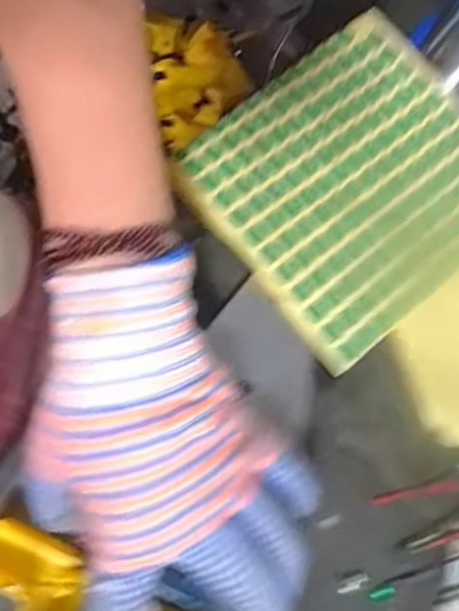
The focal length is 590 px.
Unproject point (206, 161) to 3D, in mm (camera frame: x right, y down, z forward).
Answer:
(-13, -77, 306)

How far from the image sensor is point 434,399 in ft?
1.001

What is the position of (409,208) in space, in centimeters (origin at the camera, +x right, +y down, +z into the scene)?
(9.3, -5.3, 32.0)

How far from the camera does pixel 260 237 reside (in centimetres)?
29.7

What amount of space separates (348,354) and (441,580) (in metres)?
0.111

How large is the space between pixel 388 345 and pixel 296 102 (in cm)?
13.8

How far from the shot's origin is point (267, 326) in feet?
0.968

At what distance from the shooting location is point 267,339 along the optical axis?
11.51 inches

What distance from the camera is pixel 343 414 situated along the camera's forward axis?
11.82 inches

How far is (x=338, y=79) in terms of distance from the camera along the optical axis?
1.085 feet

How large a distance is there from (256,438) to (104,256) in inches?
3.85

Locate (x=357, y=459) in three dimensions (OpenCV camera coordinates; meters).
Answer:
(0.060, 0.073, 0.301)

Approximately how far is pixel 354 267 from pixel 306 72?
0.376 feet

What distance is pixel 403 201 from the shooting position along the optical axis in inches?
12.65

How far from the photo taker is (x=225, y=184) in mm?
301

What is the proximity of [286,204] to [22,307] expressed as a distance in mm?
194

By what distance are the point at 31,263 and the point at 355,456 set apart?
0.243 metres

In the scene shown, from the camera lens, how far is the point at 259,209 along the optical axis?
0.301 m
